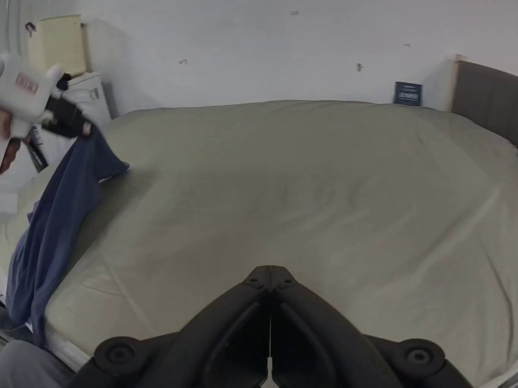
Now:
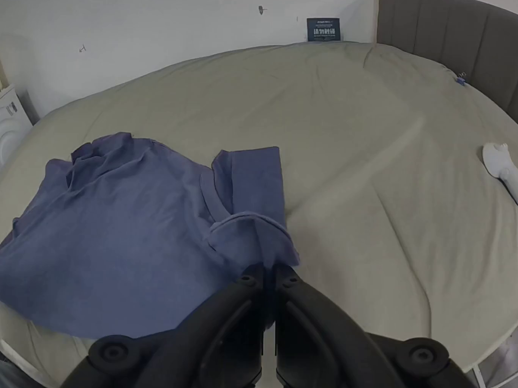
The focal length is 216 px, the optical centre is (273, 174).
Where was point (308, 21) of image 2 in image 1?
[396, 84]
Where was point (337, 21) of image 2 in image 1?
[420, 87]
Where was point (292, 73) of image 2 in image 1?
[399, 135]
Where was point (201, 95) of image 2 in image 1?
[328, 139]
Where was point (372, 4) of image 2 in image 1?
[451, 75]
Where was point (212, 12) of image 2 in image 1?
[316, 60]
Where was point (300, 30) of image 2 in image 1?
[388, 91]
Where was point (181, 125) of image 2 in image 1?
[324, 164]
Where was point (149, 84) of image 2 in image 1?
[260, 114]
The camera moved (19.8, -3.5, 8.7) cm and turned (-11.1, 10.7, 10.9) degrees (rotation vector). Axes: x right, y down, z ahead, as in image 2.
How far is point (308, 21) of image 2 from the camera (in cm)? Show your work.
In image 1: (396, 84)
Lens distortion: too large to triangulate
Depth ≈ 88.8 cm
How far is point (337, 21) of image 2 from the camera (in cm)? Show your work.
In image 1: (420, 87)
Lens distortion: too large to triangulate
Depth ≈ 89.6 cm
